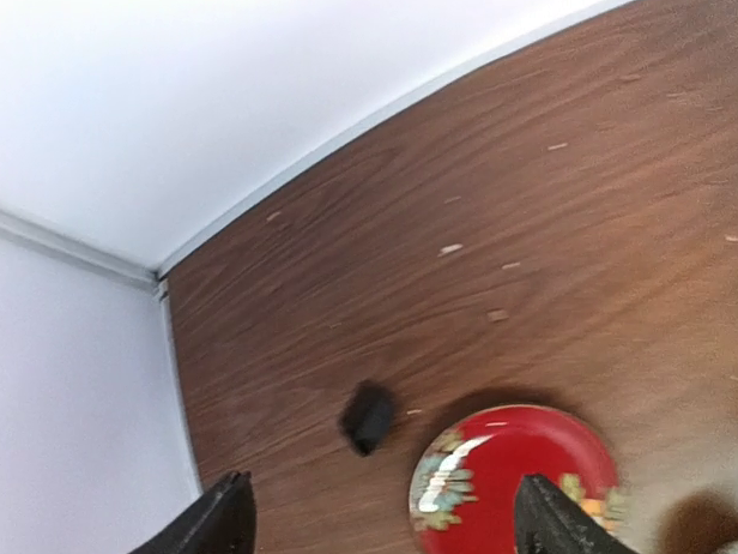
Camera distance of the point at column 503, row 239?
A) 20.3 in B) 32.1 in C) 8.1 in D) 12.9 in
Answer: D) 12.9 in
Report the depth value at the point at column 139, row 56.
A) 11.6 in B) 24.4 in
Answer: A) 11.6 in
What is the direct line distance between the point at column 617, row 464 and the point at column 492, row 438?
A) 2.0 in B) 3.9 in
Answer: B) 3.9 in
quick check: the point at column 561, row 209 or the point at column 617, row 464 closer to cam?
A) the point at column 617, row 464 B) the point at column 561, row 209
Answer: A) the point at column 617, row 464
Find the real distance, not the image one, between the point at column 139, row 56 and the point at column 83, row 198.
A) 26.8 in B) 4.2 in C) 7.8 in D) 14.4 in
Answer: C) 7.8 in
